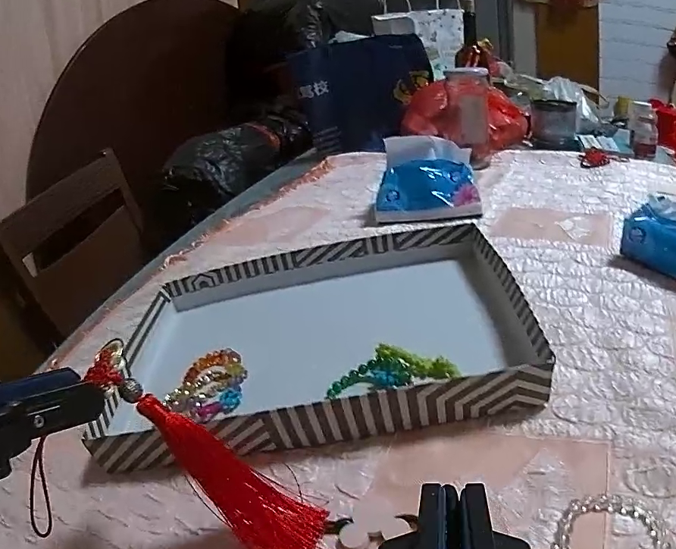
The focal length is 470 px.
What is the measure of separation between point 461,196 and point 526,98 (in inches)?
23.12

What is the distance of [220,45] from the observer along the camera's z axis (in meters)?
1.436

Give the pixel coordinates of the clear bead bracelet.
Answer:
(611,547)

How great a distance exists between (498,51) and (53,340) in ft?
6.128

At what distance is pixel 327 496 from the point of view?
24.8 cm

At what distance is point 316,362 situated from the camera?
0.361 m

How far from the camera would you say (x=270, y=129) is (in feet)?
4.023

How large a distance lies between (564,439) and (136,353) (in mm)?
359

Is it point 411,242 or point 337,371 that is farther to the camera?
point 411,242

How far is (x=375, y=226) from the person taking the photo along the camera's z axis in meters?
0.590

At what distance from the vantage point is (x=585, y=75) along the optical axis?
7.600ft

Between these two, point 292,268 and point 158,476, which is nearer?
point 158,476

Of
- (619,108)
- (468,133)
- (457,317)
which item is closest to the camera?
(457,317)

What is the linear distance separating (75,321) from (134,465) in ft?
2.210

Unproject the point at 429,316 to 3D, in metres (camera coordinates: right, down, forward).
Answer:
(0.076, 0.035, 0.384)

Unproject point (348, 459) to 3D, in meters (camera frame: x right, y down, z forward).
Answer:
(0.004, 0.111, 0.269)

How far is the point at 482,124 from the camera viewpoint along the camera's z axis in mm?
756

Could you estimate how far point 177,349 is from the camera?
42.7cm
